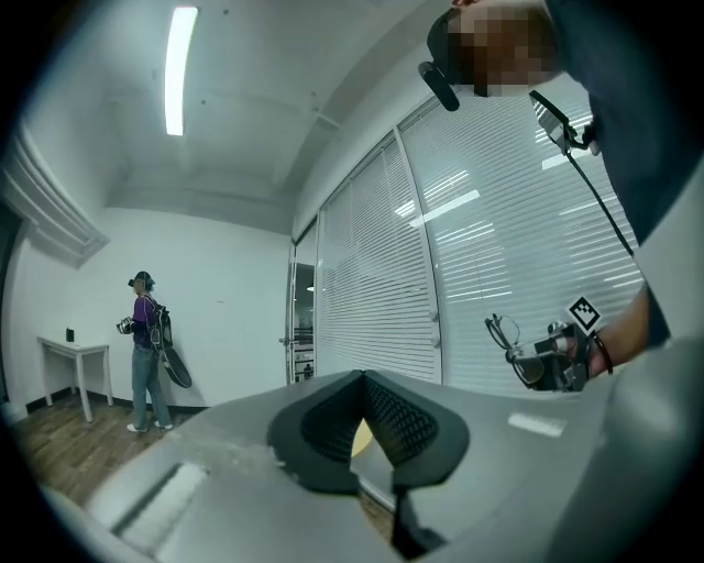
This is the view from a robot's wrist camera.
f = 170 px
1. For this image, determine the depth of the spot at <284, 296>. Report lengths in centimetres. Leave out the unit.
219.4
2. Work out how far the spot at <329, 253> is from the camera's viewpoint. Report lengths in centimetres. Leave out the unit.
139.4
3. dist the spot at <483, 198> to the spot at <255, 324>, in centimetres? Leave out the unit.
238.3
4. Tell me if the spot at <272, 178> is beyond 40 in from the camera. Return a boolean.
true
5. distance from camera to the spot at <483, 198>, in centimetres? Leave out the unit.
48.6
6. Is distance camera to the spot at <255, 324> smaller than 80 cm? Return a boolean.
false
